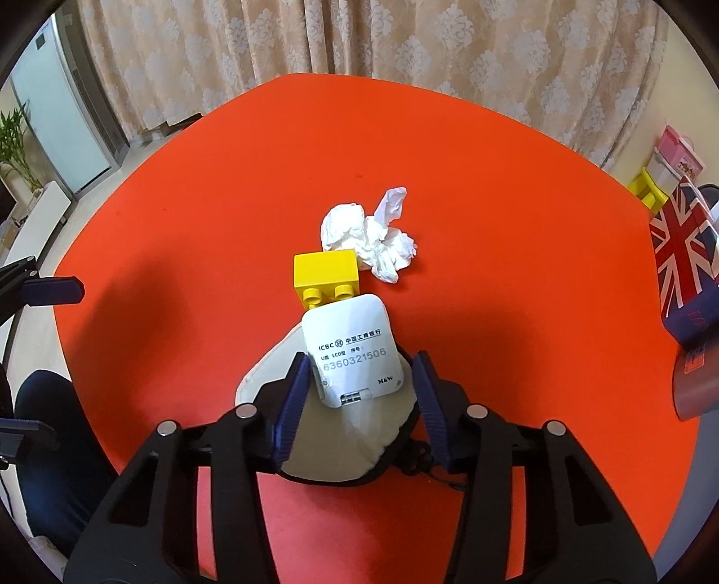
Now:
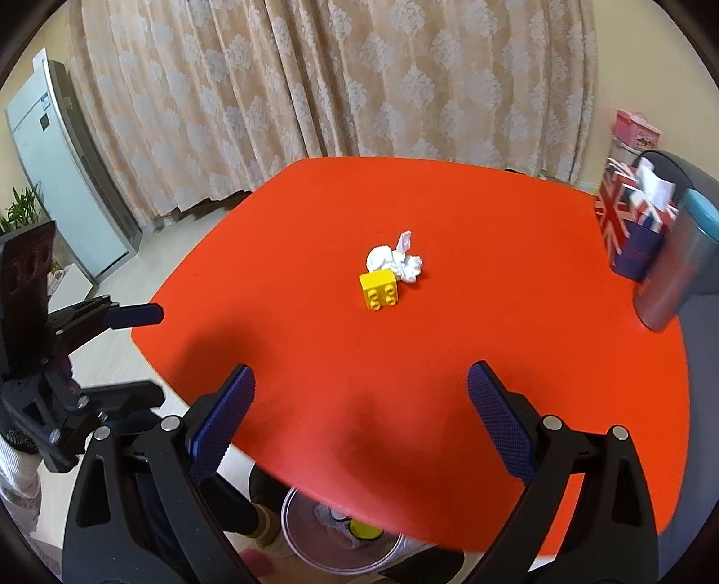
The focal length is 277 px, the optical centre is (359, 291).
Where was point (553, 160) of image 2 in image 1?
[586, 147]
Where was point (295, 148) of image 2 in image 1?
[301, 68]
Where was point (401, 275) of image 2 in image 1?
[372, 265]
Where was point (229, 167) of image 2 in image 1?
[225, 83]
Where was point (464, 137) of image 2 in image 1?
[495, 93]
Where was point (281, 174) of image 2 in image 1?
[261, 86]
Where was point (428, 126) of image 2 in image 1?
[457, 70]
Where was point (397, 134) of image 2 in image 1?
[420, 72]
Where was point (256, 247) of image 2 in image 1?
[191, 179]
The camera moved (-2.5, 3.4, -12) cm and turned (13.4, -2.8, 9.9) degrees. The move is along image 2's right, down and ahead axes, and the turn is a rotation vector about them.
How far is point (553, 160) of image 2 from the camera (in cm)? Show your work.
Match in image 1: (586, 147)
Lens distortion: too large to triangulate
Depth by eye ≈ 94.1 cm
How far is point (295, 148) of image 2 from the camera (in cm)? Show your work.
Match in image 1: (301, 68)
Lens distortion: too large to triangulate
Depth by eye ≈ 109.5 cm
